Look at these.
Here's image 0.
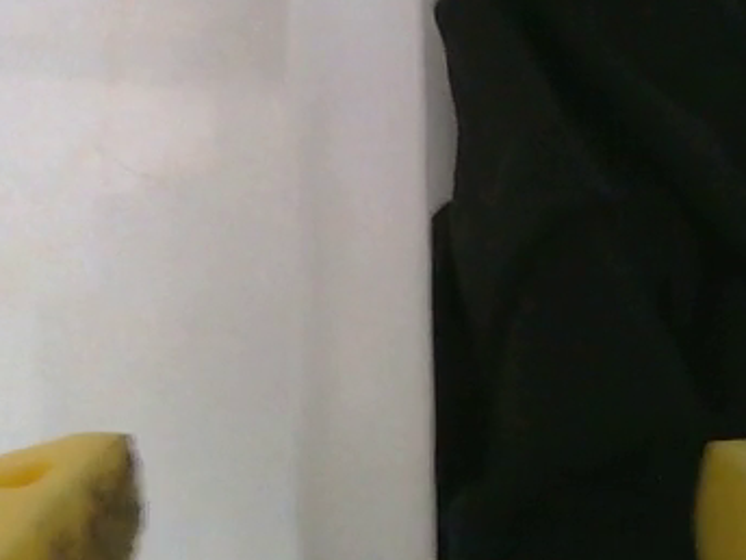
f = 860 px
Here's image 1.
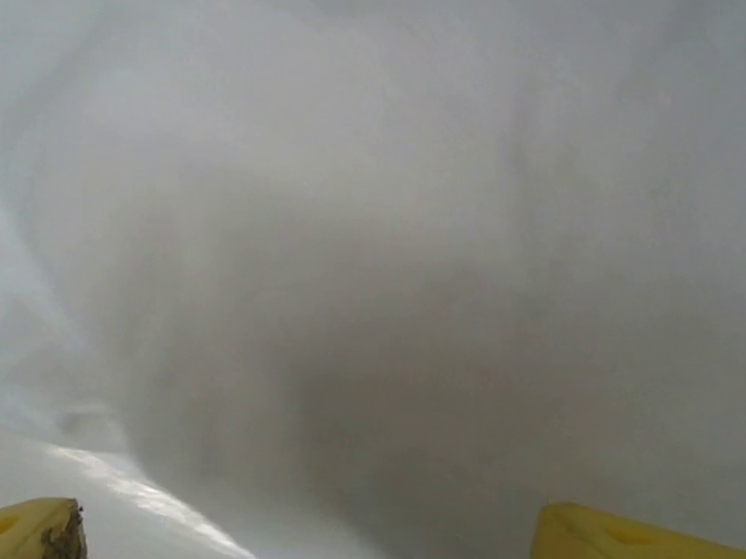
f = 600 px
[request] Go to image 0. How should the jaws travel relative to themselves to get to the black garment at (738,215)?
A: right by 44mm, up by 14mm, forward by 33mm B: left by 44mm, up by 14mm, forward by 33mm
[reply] A
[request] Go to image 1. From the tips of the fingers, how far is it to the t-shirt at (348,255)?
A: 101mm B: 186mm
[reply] A
